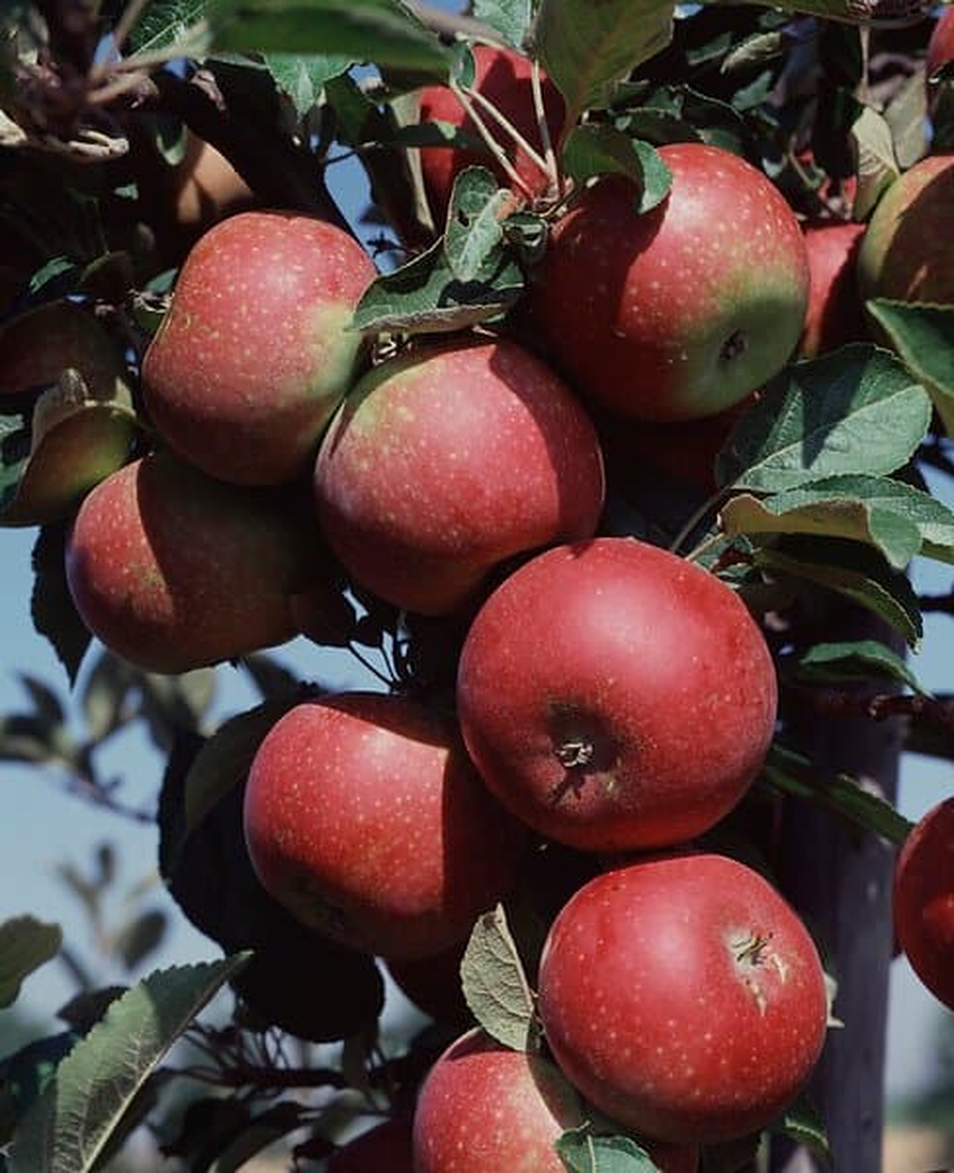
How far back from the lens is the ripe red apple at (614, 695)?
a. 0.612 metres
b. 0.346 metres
a. 0.612 metres
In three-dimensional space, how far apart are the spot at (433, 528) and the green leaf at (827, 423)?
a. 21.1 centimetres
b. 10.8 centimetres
b. 10.8 centimetres
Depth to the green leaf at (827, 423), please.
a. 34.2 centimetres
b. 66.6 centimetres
b. 66.6 centimetres
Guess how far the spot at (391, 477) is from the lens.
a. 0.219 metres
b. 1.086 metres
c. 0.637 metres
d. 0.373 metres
c. 0.637 metres
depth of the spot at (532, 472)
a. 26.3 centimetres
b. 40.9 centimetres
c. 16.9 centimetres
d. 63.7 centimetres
d. 63.7 centimetres
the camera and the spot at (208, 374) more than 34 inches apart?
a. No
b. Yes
a. No
